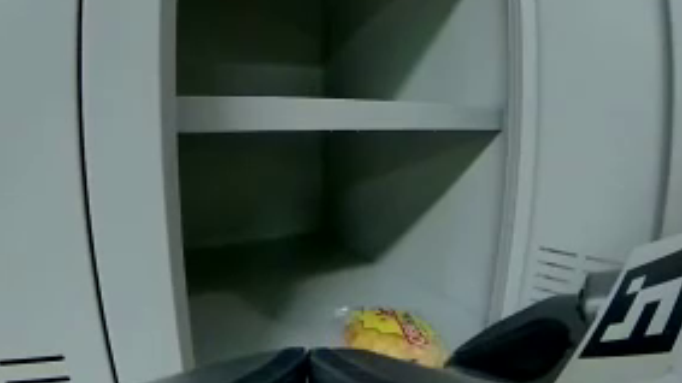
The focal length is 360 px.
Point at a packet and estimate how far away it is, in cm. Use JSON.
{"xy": [389, 333], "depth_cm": 25.5}
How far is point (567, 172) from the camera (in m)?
0.227
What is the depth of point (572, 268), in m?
0.227
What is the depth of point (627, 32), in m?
0.182
